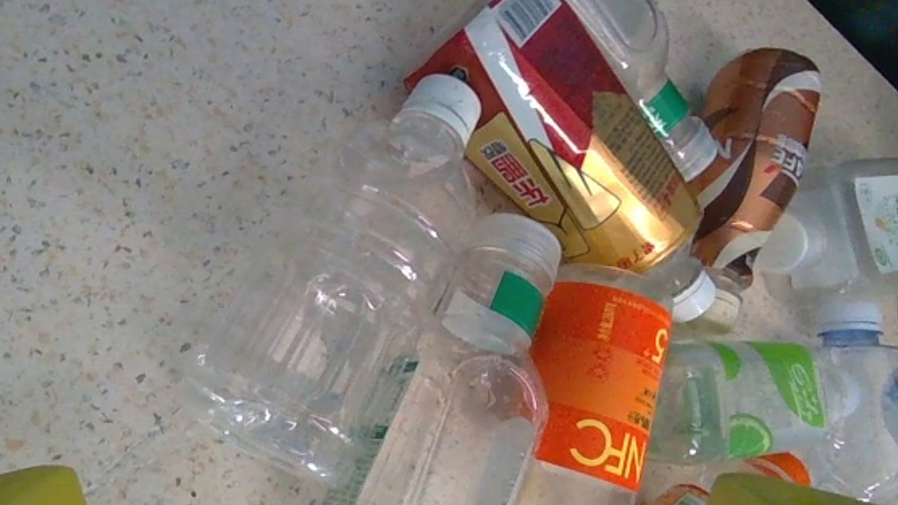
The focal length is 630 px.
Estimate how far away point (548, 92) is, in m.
0.252
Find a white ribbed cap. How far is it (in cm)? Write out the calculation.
Pixel: (440, 95)
Endpoints: (415, 86), (477, 121)
Apparent size = √((477 - 415)² + (121 - 86)²) = 71 px
True size ≈ 2.9 cm
Depth = focal length × true size / apparent size = 630 × 2.9 / 71 = 25.7 cm
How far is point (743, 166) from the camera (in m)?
0.338
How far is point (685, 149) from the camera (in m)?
0.316
